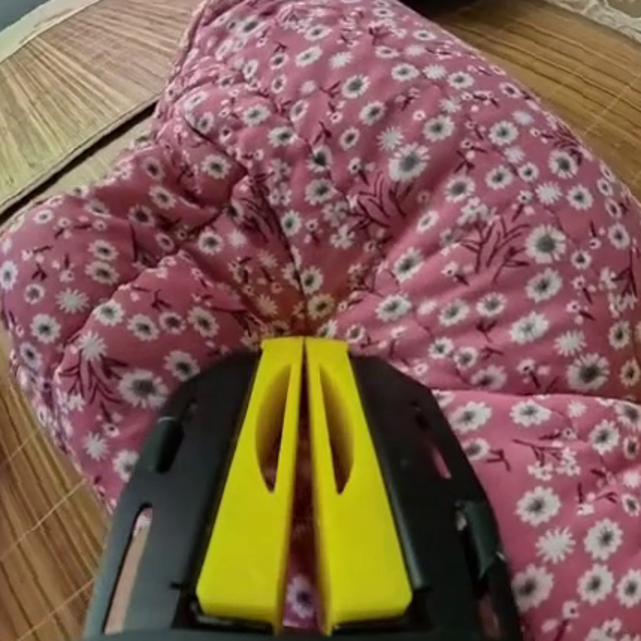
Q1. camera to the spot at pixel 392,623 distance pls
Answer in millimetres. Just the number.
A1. 57

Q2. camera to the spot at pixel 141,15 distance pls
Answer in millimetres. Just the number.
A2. 574

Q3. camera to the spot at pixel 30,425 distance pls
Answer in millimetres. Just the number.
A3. 241

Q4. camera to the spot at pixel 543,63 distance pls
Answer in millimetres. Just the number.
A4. 385

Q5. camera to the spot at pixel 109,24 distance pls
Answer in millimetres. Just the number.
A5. 581

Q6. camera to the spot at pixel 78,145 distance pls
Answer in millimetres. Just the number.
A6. 377

